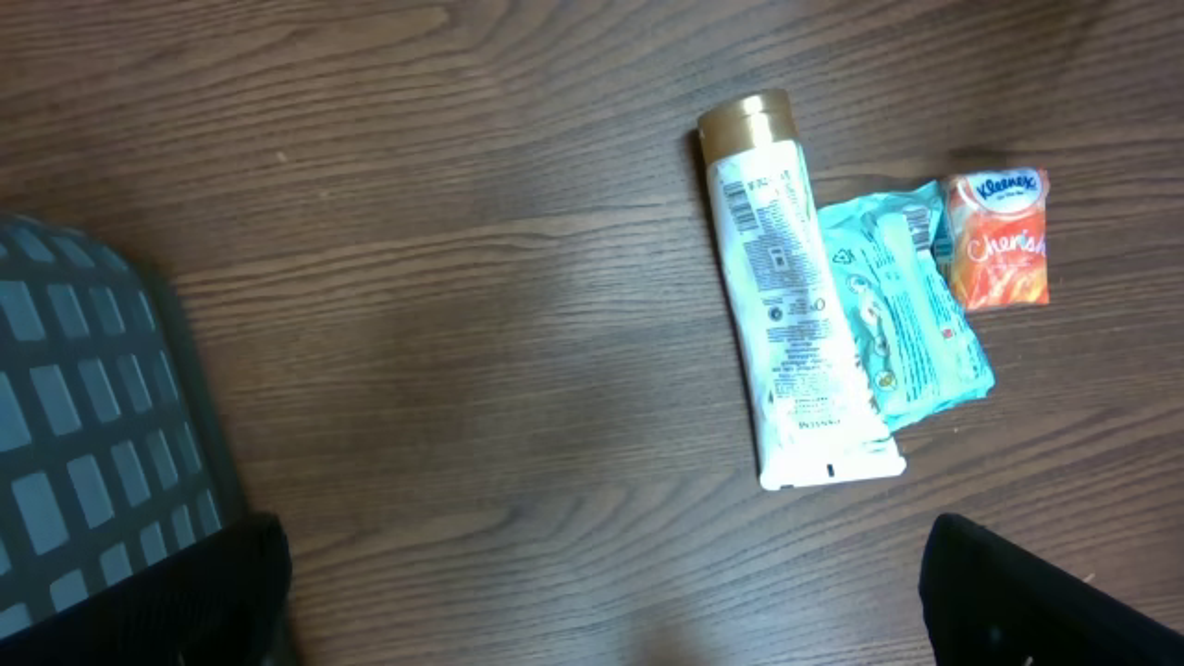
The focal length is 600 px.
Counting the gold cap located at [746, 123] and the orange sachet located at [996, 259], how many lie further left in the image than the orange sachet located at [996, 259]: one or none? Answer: one
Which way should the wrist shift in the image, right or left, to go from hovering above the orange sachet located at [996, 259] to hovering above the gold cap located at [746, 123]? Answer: left
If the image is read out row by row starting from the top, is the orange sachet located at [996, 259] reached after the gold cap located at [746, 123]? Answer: yes
